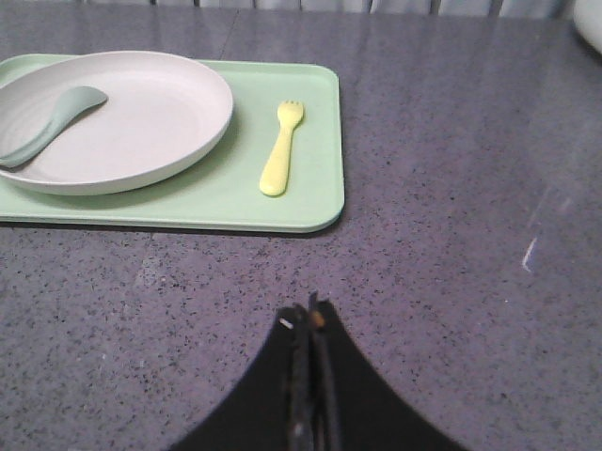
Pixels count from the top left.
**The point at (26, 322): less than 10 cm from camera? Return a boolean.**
False

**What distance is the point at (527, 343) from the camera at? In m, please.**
Around 0.288 m.

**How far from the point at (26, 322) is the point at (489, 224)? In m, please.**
Around 0.334 m.

